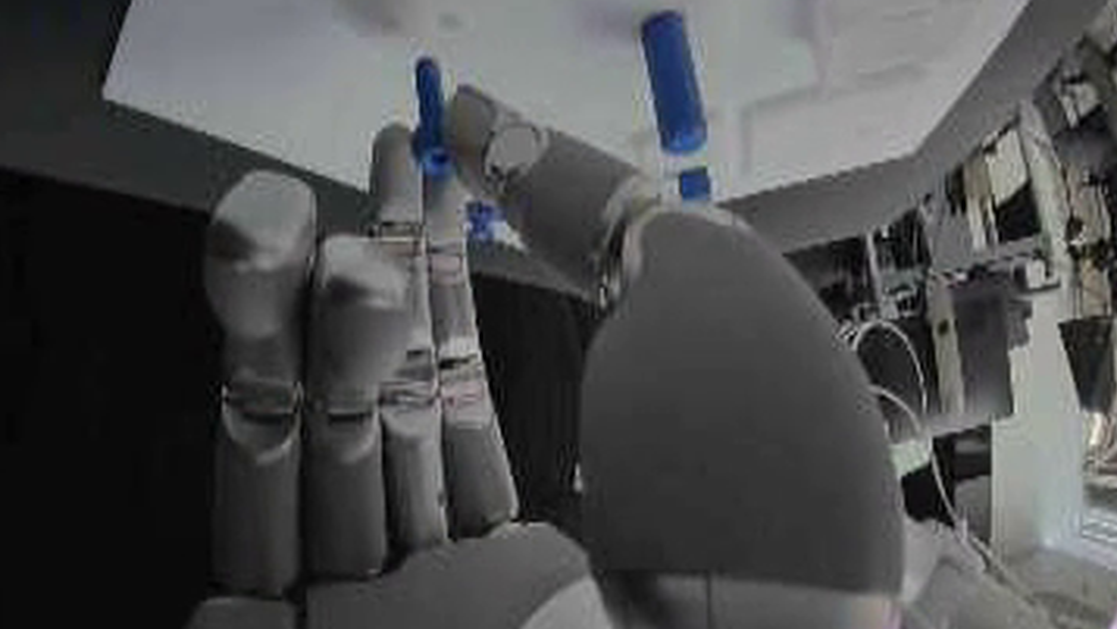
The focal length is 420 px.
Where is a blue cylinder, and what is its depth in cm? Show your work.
Location: (664, 39)
Edge pixels: (661, 13), (687, 151)
Size in the image = sqrt((687 - 661)^2 + (151 - 13)^2) = 140 px
True size ≈ 4.2 cm
Depth = focal length * true size / size in the image = 420 * 4.2 / 140 = 12.6 cm
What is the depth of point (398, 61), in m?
0.148
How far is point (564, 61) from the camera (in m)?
0.165
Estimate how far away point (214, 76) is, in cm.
13.5
